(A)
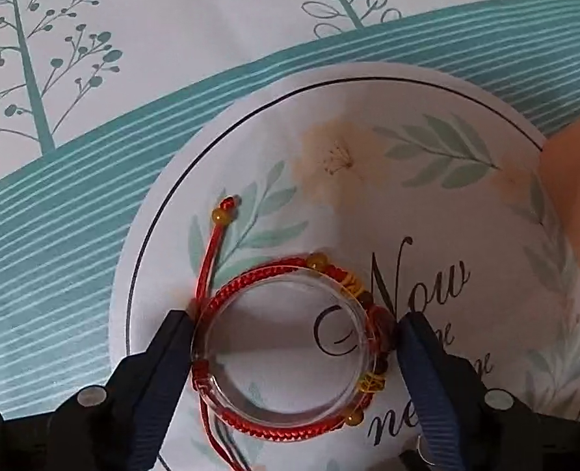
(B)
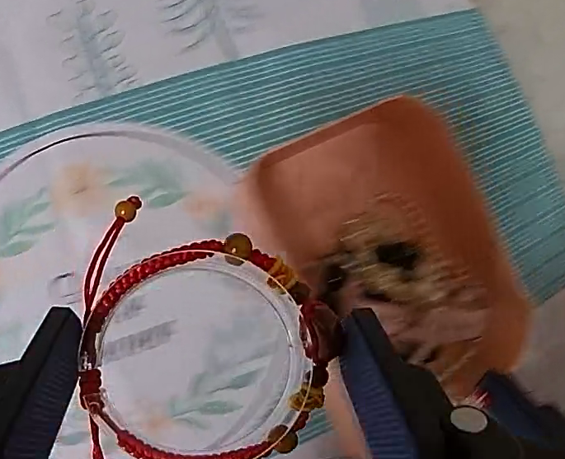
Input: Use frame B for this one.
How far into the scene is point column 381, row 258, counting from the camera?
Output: 27.4cm
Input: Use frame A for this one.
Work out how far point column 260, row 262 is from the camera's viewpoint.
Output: 11.5cm
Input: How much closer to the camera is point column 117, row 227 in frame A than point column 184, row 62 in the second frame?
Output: 17.4cm
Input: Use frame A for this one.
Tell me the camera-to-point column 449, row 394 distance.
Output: 7.5cm
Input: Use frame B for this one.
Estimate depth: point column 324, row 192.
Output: 30.0cm
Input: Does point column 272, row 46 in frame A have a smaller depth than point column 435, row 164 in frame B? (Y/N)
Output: Y
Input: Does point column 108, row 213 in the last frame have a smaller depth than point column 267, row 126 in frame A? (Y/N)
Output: N
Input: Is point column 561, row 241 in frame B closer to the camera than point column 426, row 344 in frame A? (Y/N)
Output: N
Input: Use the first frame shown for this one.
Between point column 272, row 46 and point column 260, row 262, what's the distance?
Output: 7.0cm
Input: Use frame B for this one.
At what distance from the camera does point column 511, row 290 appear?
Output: 28.6cm
